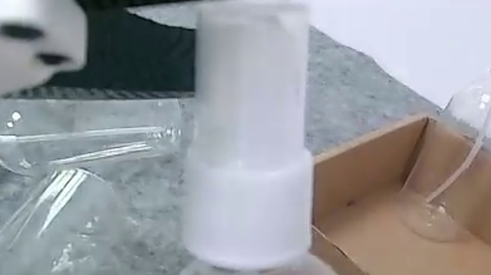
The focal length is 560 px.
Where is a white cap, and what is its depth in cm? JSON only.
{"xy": [250, 162], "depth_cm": 10.0}
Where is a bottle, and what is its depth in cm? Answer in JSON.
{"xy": [33, 137], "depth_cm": 32.9}
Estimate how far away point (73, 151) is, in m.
0.329
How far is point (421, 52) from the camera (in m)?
0.509
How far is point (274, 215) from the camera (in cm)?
10.4
